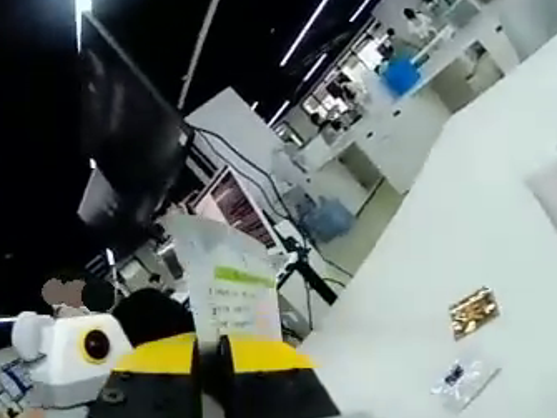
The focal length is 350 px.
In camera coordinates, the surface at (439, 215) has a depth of 65.9 centimetres.
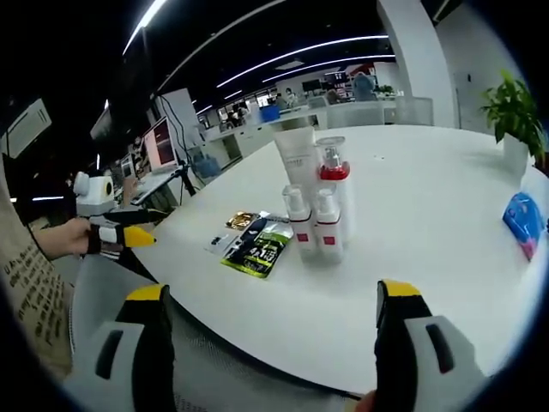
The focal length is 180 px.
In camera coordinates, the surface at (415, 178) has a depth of 34.5 centimetres.
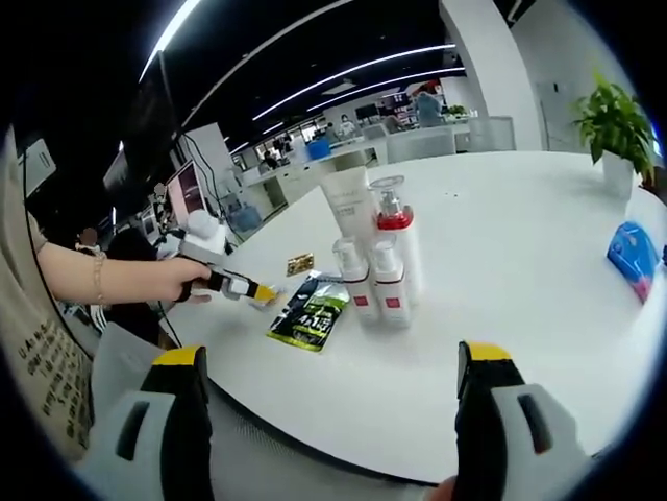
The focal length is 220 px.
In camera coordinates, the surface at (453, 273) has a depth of 29.0 centimetres.
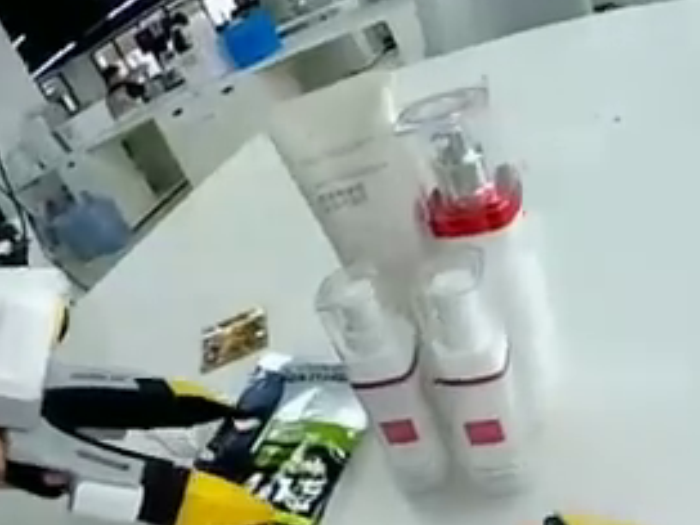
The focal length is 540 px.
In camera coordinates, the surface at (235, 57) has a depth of 286.4 centimetres.
